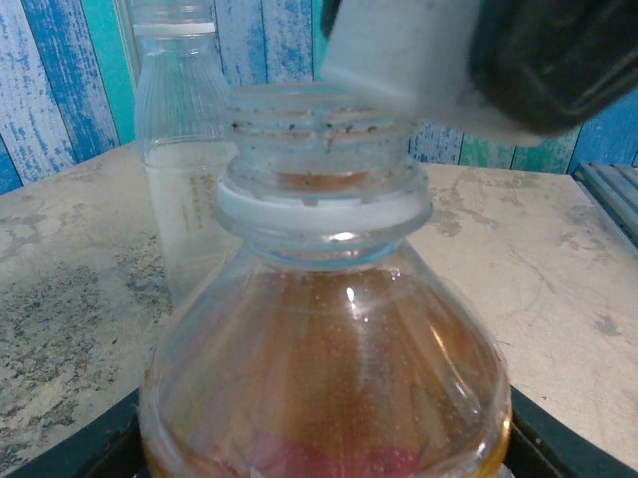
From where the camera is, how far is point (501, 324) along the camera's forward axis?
0.910 feet

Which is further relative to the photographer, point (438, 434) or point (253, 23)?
point (253, 23)

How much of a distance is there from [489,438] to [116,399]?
224 millimetres

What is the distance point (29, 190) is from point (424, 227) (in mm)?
493

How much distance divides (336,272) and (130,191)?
1.589ft

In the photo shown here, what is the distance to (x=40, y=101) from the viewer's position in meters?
0.535

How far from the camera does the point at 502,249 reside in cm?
36.7

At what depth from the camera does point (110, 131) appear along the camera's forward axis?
658mm

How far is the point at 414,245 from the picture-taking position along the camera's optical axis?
14.64 inches

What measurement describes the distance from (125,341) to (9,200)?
1.109ft

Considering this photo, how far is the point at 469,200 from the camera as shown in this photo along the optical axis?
46.4 centimetres

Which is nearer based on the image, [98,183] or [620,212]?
[620,212]

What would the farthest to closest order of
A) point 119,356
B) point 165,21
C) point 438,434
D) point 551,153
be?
point 551,153 > point 119,356 > point 165,21 > point 438,434

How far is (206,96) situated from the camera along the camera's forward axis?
206 mm

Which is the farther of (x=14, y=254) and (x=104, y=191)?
(x=104, y=191)

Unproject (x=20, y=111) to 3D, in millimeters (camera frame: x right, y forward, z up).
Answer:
(-399, 511, 171)

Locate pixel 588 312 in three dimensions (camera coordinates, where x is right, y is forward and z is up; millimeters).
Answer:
(200, 288, -54)

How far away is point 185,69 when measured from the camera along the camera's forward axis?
0.651 feet

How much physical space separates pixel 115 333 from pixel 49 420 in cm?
6.9

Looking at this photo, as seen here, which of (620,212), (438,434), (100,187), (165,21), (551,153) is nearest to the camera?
(438,434)

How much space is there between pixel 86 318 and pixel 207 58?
0.207 metres

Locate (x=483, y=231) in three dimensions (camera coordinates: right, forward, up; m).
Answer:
(0.167, 0.397, 0.008)

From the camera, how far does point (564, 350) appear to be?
25.5 centimetres
